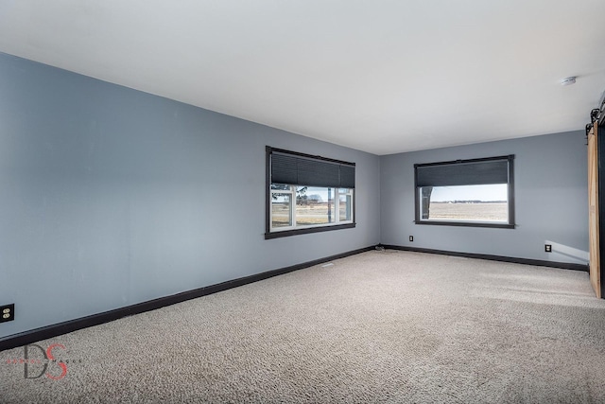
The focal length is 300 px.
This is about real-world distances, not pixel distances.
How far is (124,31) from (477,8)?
2.30 m

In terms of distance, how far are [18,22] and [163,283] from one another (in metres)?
2.47

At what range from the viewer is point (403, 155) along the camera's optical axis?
6699mm

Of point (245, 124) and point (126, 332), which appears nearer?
point (126, 332)

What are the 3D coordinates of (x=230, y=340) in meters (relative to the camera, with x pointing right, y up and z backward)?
(-0.60, -1.14, -2.44)

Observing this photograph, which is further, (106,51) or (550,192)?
(550,192)

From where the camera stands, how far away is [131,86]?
9.82 ft

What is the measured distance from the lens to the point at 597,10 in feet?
5.95

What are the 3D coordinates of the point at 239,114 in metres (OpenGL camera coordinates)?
(-0.83, 1.15, -3.88)

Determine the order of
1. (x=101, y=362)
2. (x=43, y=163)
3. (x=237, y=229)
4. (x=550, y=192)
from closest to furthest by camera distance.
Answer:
(x=101, y=362) < (x=43, y=163) < (x=237, y=229) < (x=550, y=192)

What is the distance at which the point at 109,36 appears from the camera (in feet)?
6.83

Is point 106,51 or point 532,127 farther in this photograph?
point 532,127

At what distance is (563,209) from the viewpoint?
489 cm

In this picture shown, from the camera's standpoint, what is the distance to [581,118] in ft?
13.5

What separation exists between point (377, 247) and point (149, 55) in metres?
5.81

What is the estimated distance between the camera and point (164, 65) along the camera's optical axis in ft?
8.33

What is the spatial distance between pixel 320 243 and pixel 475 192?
3.26 meters

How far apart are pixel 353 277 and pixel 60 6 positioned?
4132mm

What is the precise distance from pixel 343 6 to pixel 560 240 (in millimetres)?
5453

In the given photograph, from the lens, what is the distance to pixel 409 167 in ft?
21.6

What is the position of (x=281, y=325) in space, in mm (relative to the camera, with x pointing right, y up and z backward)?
(-195, -1136, -2713)

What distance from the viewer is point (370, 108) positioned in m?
3.64

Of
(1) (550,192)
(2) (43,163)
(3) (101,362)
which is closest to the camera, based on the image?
(3) (101,362)
